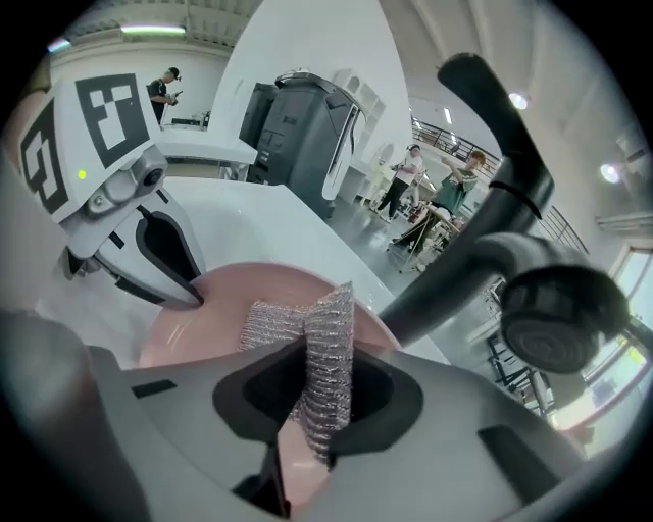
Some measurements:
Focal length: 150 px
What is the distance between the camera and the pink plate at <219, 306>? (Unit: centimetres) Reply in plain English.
It's about 13.0 centimeters away.
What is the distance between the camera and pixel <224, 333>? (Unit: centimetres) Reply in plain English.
It's about 12.7 centimeters away.
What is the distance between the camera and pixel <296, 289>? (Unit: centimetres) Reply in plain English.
It's about 12.1 centimeters away.
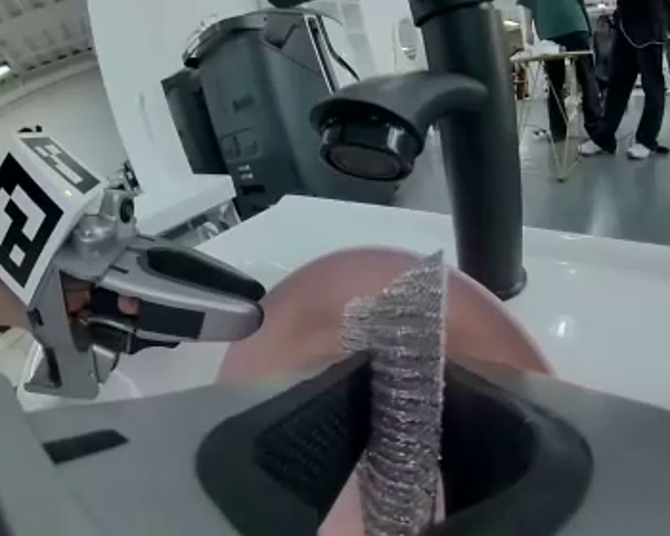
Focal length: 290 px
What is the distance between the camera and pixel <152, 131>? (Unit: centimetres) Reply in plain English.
It's about 116.6 centimeters away.
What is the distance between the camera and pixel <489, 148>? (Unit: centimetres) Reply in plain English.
It's about 11.1 centimeters away.
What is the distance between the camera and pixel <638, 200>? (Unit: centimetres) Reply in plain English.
It's about 80.2 centimeters away.
